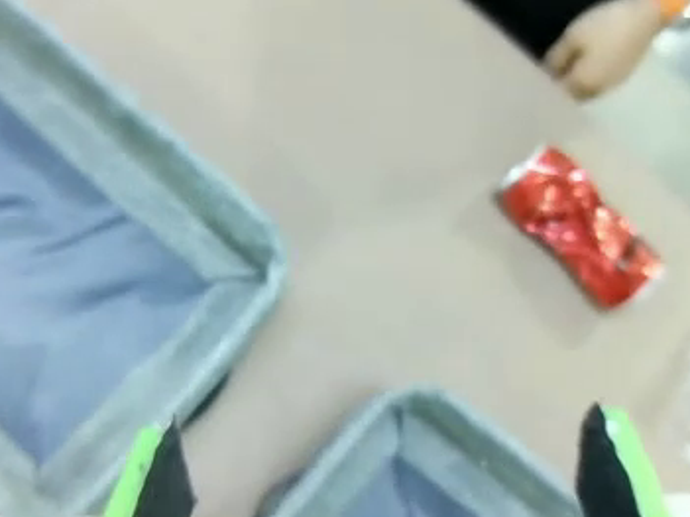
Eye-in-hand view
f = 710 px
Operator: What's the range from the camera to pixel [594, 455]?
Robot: About 12.8 centimetres from the camera.
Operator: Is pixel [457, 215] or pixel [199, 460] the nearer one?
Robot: Pixel [199, 460], it seems.
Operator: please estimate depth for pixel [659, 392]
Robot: Close to 50.1 centimetres.
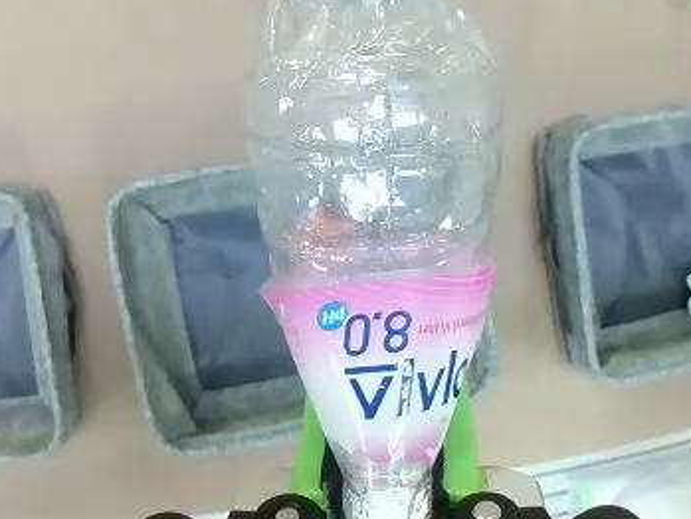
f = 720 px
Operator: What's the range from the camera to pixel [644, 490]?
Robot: About 79.8 centimetres from the camera.
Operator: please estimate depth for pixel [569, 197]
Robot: Close to 55.7 centimetres.
